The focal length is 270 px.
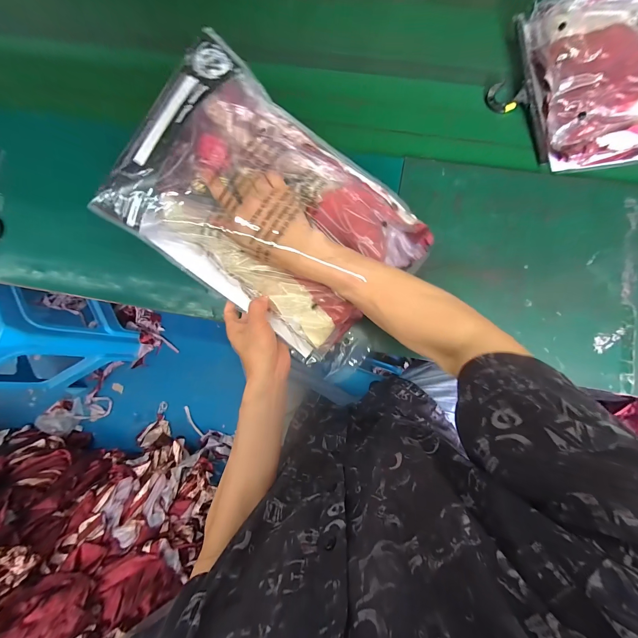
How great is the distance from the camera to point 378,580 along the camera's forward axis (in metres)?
0.17

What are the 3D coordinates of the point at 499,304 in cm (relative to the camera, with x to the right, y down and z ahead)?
(29.4, -2.3, 43.9)

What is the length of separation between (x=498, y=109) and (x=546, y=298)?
35.4 centimetres

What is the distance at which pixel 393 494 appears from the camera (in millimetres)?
226

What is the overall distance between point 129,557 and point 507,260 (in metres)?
1.23

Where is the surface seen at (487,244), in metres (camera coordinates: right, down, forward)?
(0.286, -0.126, 0.456)

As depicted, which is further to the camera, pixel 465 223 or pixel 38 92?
pixel 38 92

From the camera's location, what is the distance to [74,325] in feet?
4.16

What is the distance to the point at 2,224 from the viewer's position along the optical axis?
494 millimetres

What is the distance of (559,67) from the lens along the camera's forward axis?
0.45 meters

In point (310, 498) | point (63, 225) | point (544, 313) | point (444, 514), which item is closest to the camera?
point (444, 514)

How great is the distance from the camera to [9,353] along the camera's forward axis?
804mm

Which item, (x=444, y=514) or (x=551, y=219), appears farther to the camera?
(x=551, y=219)

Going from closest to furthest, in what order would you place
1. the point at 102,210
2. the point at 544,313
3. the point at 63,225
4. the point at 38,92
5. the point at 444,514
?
the point at 444,514 < the point at 102,210 < the point at 544,313 < the point at 63,225 < the point at 38,92

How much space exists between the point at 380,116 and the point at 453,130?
137 mm

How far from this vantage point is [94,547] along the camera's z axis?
0.78 metres

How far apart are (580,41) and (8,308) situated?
56.74 inches

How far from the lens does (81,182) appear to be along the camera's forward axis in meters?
0.65

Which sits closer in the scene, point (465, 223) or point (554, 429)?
point (554, 429)

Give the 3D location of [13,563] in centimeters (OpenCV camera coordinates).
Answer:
(-77.7, 62.2, 68.5)

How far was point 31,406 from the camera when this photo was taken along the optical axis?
4.025ft

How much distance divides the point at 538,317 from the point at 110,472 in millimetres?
1327

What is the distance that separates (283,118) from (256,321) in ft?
0.99
